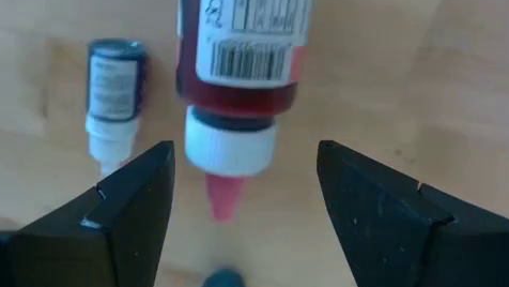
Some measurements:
Query: Right or left: which direction should I push the small blue bottle at <112, 92> to close its gap with the photo's centre line? Answer in JSON.
Result: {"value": "right"}
Query: If things can only be pushed leftward in the camera's view, which of the small blue bottle at <112, 92> or the red bottle at <244, 27> should be pushed to widen the gap between them? Answer in JSON.
Result: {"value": "the small blue bottle"}
